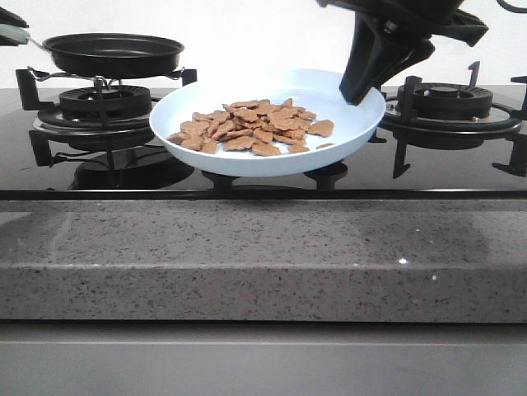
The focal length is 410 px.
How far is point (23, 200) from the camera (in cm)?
31.4
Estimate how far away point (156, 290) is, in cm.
24.0
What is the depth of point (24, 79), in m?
0.498
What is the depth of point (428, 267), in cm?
23.1
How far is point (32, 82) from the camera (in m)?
0.498
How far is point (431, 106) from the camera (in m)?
0.473
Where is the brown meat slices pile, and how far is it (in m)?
(277, 127), 0.300 m
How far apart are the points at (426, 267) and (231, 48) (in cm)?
63.9
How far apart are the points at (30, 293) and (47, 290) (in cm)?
1.0
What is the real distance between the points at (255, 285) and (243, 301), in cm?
1.4
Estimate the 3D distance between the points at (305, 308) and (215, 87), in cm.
23.9
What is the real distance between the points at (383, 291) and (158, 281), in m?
0.132
